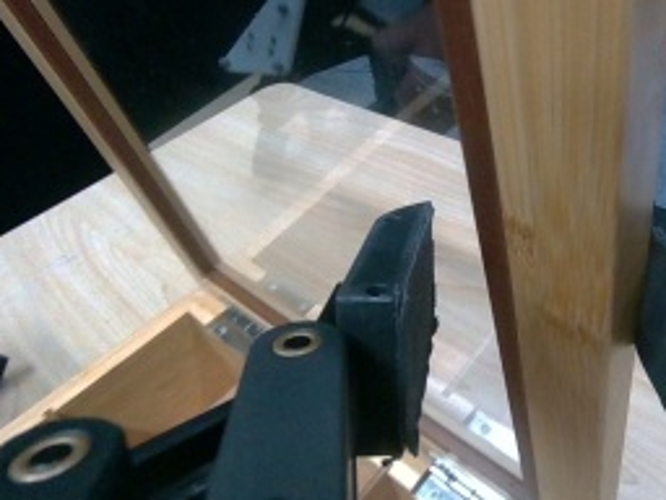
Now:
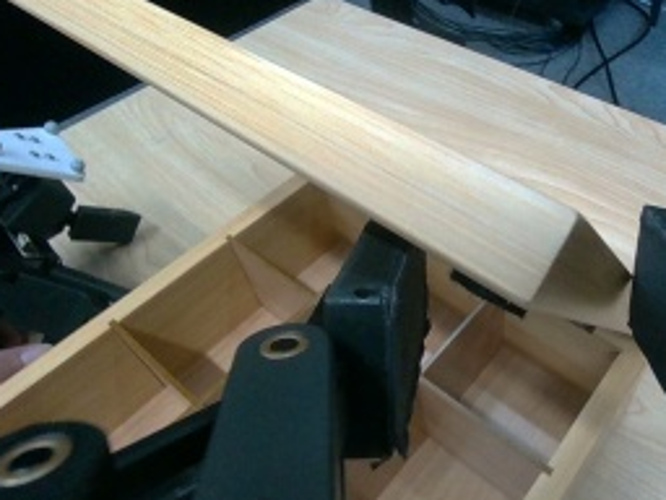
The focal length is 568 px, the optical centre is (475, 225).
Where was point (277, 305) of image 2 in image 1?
hidden
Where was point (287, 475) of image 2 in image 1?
on the gripper
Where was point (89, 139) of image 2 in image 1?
out of view
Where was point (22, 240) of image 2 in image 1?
out of view
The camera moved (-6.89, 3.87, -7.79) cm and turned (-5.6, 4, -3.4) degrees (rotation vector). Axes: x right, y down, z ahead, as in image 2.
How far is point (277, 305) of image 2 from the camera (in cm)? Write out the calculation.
Match in image 1: hidden, so can't triangulate
Depth ≈ 33.6 cm
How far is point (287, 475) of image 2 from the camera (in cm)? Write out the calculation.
Match in image 1: it moves with the camera, so can't triangulate
Depth ≈ 4.9 cm
